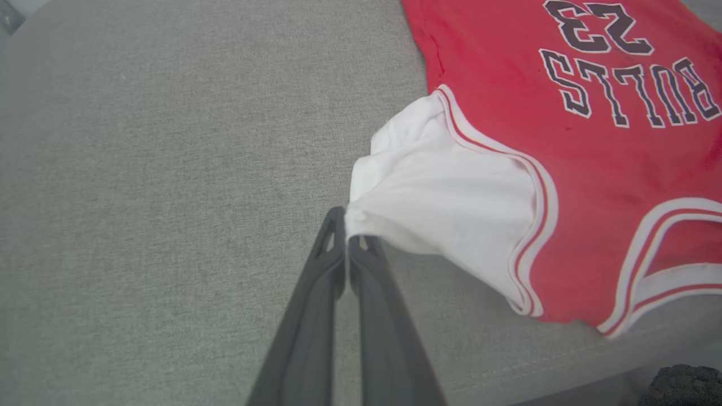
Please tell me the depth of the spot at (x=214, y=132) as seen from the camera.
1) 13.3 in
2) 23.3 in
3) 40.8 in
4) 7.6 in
4
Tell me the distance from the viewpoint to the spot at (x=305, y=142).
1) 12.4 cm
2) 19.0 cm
2
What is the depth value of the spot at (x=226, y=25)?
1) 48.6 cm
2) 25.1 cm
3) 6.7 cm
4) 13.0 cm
2
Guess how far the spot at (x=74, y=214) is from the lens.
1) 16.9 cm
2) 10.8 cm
1
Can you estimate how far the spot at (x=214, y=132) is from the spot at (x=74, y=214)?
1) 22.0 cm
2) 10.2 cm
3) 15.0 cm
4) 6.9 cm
2
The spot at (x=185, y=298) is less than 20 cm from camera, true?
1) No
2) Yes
2
